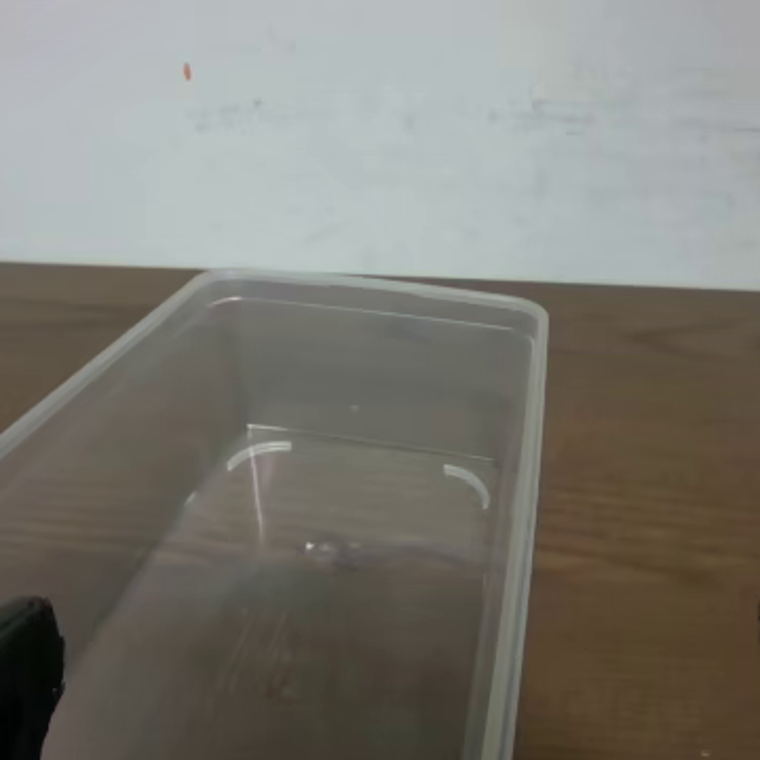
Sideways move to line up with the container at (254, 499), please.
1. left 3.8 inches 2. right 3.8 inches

1

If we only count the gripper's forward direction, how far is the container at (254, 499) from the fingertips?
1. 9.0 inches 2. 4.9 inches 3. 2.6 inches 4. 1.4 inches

1

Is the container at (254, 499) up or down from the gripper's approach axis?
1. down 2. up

1

